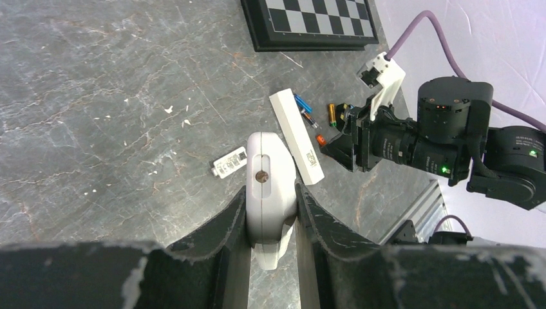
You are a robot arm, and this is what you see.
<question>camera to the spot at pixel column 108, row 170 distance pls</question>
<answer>Roughly 28.3 centimeters from the viewpoint.</answer>
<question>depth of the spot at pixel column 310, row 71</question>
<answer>Around 50.0 centimeters.</answer>
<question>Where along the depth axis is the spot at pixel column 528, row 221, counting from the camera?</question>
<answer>I'd estimate 65.9 centimeters.</answer>
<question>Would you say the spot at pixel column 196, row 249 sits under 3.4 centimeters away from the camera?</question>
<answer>No</answer>
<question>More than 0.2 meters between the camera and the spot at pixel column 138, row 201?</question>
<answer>Yes</answer>
